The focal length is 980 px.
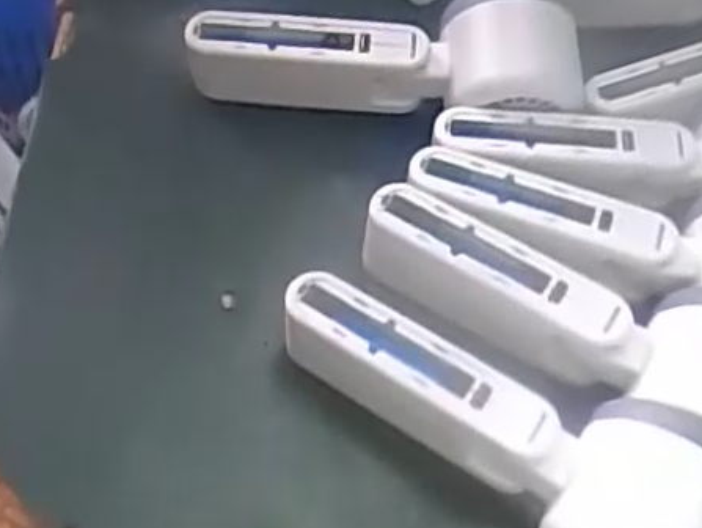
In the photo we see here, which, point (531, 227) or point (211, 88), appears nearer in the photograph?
point (531, 227)

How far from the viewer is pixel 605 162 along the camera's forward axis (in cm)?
38.9

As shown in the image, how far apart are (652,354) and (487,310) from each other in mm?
59

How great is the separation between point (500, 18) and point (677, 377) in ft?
0.509

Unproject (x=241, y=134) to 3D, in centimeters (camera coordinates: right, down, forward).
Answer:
(-5.0, -5.9, 44.2)

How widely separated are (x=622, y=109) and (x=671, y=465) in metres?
0.153

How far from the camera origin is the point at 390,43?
39.7 centimetres

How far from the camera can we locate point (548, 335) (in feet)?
1.186

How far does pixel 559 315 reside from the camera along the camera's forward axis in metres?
0.354

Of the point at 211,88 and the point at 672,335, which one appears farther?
the point at 211,88

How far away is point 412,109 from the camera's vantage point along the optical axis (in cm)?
42.8

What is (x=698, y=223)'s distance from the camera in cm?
38.1

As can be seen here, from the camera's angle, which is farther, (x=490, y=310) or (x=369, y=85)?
(x=369, y=85)

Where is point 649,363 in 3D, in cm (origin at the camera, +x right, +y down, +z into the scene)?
(10.3, 3.4, 35.3)

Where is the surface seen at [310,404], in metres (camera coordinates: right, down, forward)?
(-0.016, 0.052, 0.380)

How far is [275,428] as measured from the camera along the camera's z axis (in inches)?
14.99

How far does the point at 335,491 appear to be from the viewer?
1.192ft

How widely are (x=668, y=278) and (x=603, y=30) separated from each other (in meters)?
0.143

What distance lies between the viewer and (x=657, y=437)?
12.66 inches

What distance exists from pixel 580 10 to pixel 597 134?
84mm

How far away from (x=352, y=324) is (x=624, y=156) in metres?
0.130
